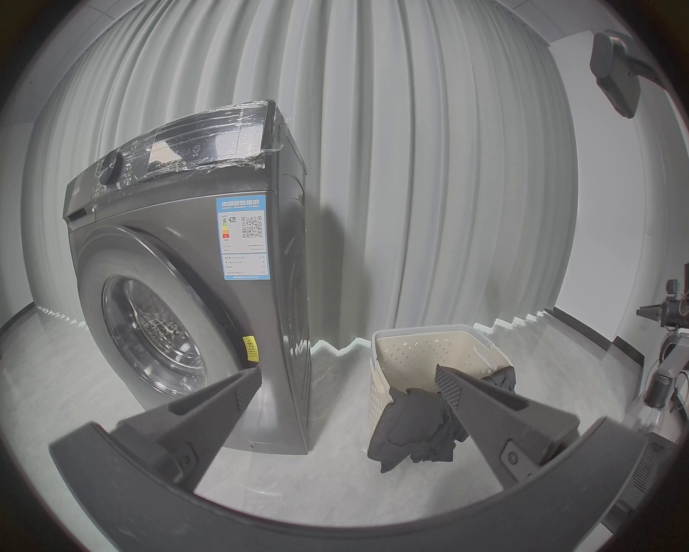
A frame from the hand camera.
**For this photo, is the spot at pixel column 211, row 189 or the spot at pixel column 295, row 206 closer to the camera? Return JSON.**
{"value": "spot at pixel column 211, row 189"}

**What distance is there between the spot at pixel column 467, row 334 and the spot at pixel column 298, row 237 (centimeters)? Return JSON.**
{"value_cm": 62.7}

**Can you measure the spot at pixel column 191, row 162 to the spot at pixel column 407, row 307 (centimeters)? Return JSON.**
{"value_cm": 99.5}

